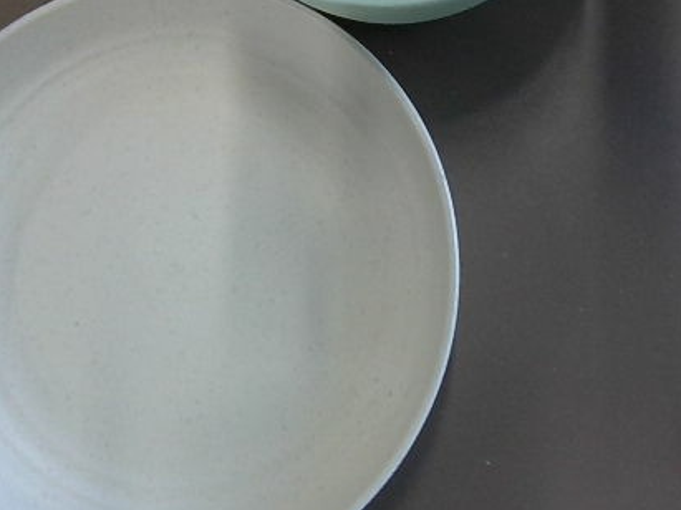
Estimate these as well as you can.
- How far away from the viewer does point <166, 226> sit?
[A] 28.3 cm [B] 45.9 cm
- A
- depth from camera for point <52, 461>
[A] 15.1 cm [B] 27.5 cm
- B
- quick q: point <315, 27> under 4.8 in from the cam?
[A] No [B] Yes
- A
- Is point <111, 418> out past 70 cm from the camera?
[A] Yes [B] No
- B
